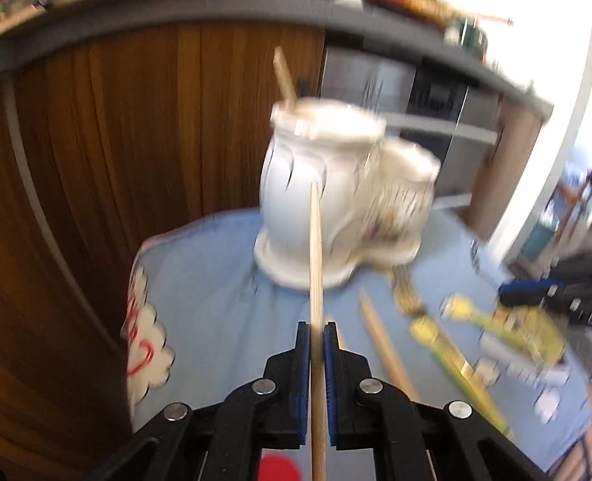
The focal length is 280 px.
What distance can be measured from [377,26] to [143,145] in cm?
39.2

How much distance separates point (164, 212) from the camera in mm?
428

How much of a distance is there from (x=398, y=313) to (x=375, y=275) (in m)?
0.050

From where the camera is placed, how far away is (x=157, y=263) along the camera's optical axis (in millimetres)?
255

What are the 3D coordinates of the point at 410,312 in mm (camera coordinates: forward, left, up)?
(250, -110, -68)

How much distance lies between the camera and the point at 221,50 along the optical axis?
0.311m

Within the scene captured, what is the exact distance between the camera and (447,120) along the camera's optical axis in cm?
55.7

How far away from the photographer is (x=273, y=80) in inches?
14.60

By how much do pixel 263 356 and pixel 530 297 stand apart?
0.715ft

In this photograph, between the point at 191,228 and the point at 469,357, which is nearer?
the point at 469,357

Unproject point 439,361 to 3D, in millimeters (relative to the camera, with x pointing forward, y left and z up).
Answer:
(207, -124, -104)

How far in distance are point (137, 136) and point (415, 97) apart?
1.649ft

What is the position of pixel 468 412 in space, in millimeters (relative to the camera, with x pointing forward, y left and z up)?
(55, -46, -46)

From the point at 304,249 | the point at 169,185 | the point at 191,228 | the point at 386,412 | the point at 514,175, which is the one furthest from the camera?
the point at 514,175

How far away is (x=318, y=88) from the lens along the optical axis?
0.406 metres

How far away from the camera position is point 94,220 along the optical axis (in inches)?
14.64

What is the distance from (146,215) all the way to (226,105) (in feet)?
0.698

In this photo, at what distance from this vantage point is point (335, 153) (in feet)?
0.579

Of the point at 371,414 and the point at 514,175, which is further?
the point at 514,175

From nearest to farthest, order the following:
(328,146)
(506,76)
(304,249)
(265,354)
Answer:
(328,146), (265,354), (304,249), (506,76)

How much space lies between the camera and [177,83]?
1.039 ft

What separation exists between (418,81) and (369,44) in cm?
13.4

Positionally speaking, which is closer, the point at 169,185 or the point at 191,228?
the point at 191,228
